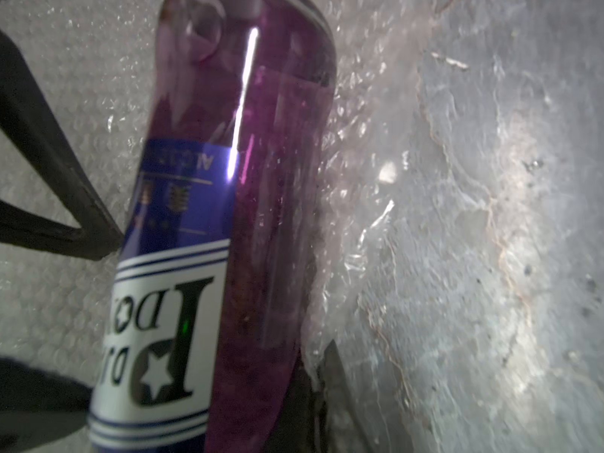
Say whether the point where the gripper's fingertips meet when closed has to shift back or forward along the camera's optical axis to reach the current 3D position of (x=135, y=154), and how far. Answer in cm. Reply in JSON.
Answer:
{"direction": "forward", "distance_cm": 3.7}

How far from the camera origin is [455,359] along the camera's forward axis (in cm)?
8.6

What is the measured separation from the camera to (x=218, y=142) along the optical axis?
6.6cm

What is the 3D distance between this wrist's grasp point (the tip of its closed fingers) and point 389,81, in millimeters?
105

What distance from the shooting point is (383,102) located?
0.320 feet

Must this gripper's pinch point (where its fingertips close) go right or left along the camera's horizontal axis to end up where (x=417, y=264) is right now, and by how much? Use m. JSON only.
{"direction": "right", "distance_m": 0.036}

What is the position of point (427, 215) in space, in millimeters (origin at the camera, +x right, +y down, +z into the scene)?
(46, -4, 91)

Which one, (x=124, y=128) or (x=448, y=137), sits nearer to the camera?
(x=448, y=137)

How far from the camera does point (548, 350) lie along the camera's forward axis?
3.07 inches

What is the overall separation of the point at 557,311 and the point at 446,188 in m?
0.050

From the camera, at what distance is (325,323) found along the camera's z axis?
3.95 inches

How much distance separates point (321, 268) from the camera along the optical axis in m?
0.102

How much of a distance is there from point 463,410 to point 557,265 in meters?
0.055

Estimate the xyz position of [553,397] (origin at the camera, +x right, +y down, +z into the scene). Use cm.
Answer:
(8.0, 5.1, 7.7)

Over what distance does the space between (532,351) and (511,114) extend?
0.247 feet

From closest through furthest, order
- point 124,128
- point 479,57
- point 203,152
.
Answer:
point 203,152 → point 479,57 → point 124,128

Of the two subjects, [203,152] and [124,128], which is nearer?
[203,152]

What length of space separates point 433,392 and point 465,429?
14mm

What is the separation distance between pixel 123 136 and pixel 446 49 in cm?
15.7

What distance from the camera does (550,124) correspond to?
8.0cm

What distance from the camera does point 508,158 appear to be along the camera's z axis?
0.084 meters

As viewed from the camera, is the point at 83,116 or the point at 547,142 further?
the point at 83,116

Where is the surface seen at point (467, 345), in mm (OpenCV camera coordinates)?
(57, 38, 85)

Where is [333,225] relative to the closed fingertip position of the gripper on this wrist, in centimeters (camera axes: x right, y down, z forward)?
(0.7, -4.8, 0.4)

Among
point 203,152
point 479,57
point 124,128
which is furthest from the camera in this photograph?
point 124,128

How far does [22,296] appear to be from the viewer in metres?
0.154
